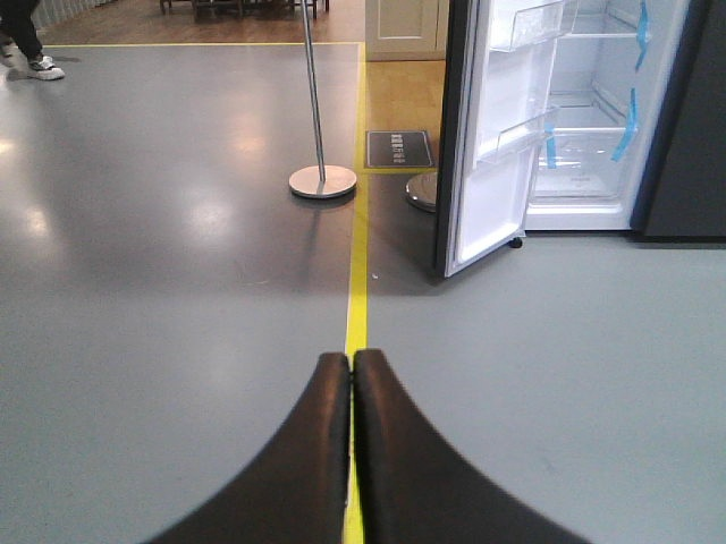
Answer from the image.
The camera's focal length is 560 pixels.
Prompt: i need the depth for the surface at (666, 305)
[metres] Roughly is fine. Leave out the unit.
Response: 1.55

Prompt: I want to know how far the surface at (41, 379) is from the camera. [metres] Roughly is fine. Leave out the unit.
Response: 1.40

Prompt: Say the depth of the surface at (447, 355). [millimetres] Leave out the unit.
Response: 1409

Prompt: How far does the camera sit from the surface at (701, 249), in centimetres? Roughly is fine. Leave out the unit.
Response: 177

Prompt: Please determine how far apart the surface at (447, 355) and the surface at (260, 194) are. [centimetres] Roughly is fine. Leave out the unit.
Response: 113

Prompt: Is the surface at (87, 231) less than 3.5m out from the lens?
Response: yes

